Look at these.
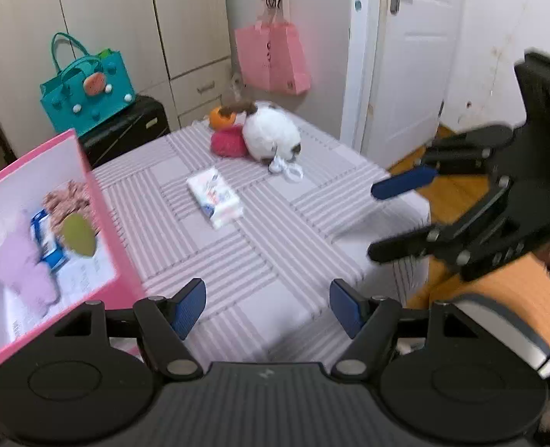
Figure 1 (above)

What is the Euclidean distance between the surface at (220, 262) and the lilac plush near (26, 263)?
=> Approximately 0.237 m.
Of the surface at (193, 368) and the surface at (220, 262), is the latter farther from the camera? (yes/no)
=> Yes.
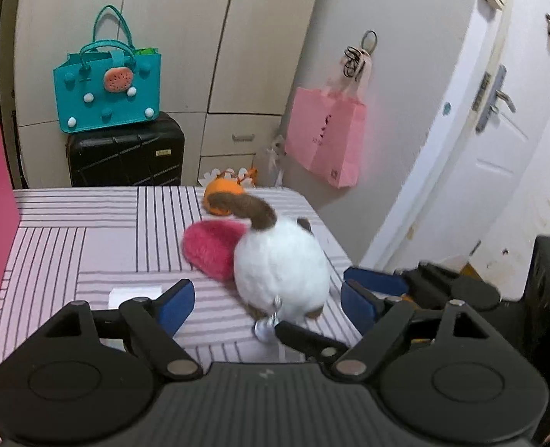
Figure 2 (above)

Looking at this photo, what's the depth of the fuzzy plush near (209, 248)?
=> Approximately 0.241 m.
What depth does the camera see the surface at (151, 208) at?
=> Approximately 0.299 m.
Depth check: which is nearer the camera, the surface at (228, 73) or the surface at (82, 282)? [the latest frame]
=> The surface at (82, 282).
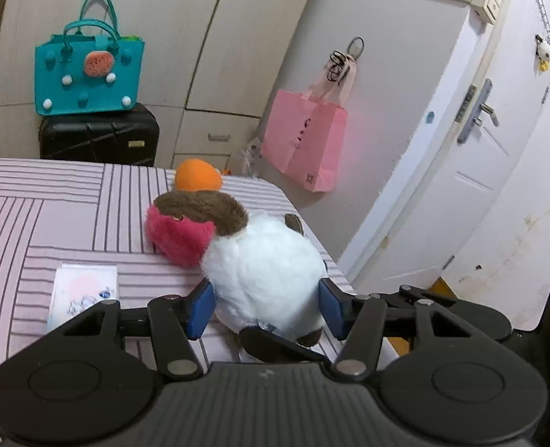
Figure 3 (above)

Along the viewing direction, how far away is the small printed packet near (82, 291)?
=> Approximately 0.137 m.
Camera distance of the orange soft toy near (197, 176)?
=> Approximately 0.274 m.
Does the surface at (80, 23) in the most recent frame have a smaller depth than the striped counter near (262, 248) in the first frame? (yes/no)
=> No.
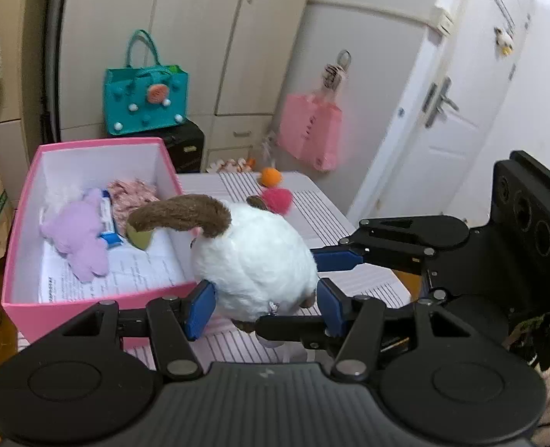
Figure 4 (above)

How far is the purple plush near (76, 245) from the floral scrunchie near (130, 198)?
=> Approximately 0.123 m.
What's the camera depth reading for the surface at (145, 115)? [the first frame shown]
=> Approximately 0.854 m.
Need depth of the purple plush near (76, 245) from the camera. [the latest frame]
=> Approximately 0.296 m.
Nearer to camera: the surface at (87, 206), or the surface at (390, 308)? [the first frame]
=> The surface at (390, 308).
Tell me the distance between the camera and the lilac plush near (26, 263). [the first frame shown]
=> Approximately 0.237 m.
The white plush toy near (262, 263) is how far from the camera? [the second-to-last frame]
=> Approximately 0.143 m.
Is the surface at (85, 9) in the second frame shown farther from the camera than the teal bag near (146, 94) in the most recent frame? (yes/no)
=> No.
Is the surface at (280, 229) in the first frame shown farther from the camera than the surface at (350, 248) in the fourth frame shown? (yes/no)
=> Yes.
